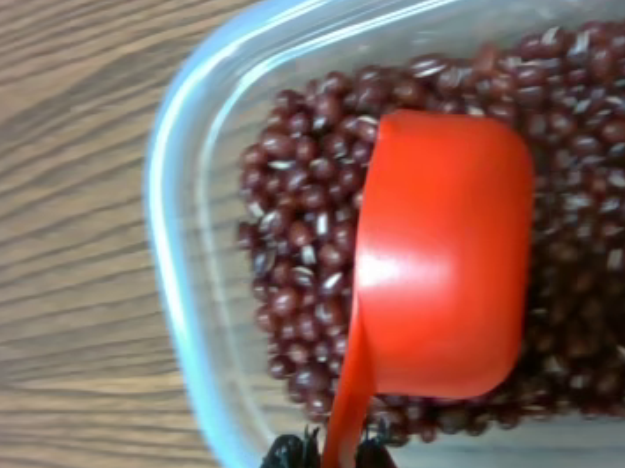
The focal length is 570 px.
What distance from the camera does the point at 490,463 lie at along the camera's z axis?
0.582 ft

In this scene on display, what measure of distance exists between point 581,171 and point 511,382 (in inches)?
2.10

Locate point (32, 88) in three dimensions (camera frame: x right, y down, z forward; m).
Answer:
(-0.107, -0.055, 0.227)

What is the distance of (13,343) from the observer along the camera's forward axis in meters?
0.25

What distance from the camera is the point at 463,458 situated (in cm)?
18.0

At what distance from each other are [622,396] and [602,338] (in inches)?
0.56

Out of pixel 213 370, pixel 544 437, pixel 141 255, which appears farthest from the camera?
pixel 141 255

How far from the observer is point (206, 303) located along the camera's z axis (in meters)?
0.13

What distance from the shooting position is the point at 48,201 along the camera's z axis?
0.23m

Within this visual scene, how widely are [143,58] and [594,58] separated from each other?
0.485 feet

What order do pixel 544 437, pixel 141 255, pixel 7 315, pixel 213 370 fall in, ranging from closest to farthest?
pixel 213 370
pixel 544 437
pixel 141 255
pixel 7 315

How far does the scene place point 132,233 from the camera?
21.8cm

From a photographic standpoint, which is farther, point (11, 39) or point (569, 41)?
point (11, 39)

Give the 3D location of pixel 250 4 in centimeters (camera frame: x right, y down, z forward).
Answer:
(-1.9, -7.4, 18.8)

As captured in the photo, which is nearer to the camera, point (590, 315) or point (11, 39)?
point (590, 315)

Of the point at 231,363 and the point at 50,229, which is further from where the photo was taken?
the point at 50,229

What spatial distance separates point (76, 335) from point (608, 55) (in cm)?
21.3

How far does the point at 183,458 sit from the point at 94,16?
169mm

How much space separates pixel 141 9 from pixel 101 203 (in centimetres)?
7.1

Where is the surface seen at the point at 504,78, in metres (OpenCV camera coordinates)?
(0.045, -0.036, 0.132)

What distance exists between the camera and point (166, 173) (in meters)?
0.12

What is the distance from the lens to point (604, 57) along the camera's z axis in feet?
0.41

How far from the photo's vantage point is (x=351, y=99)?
139mm
